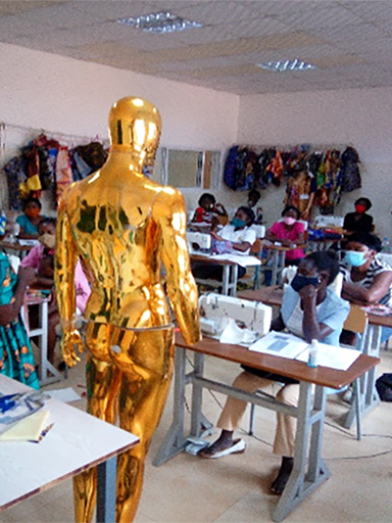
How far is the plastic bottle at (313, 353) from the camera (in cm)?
237.7
